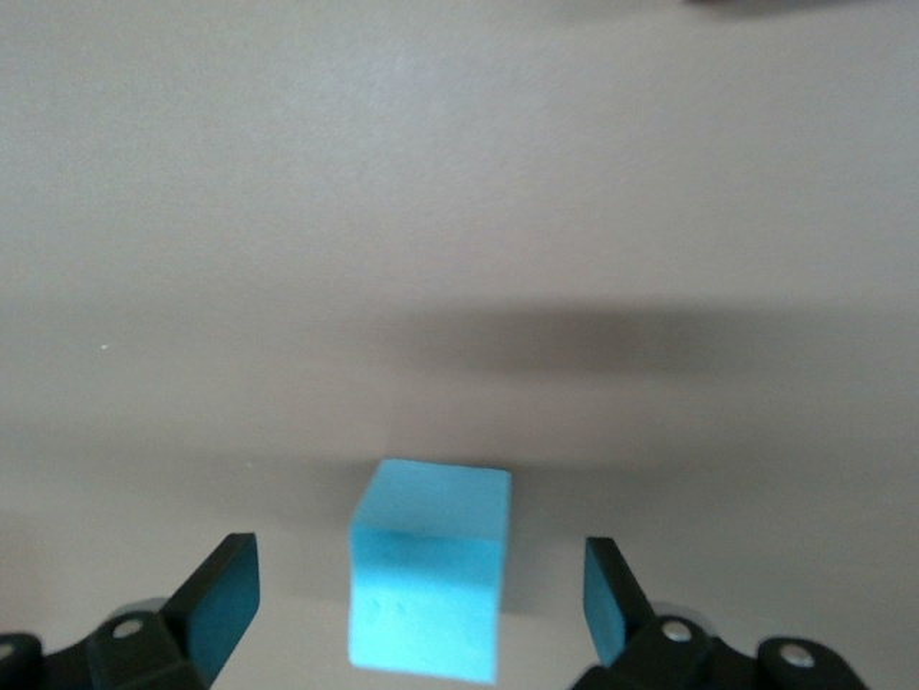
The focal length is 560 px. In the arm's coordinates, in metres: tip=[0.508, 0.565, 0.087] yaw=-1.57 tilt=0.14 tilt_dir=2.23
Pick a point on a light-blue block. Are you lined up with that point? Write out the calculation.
Light-blue block: pixel (428, 525)
Spot straight below the gripper: (459, 436)
Gap right in the picture ≈ -0.008 m
Gap up in the picture ≈ -0.019 m
Picture right, in the arm's axes = (cos(yaw), sin(yaw)) = (cos(-1.57), sin(-1.57)) = (0.001, -1.000)
Picture up, in the arm's axes = (-sin(yaw), cos(yaw)) = (1.000, 0.001)
Move = gap right × picture right + gap up × picture up = -0.008 × (0.001, -1.000) + (-0.019) × (1.000, 0.001) = (-0.019, 0.008) m
New position = tip + move = (0.508, 0.565) + (-0.019, 0.008) = (0.489, 0.573) m
Length of the move = √((-0.019)² + 0.008²) = 0.021 m
Lined up (within 0.02 m)? 0.021 ≥ 0.02, so no
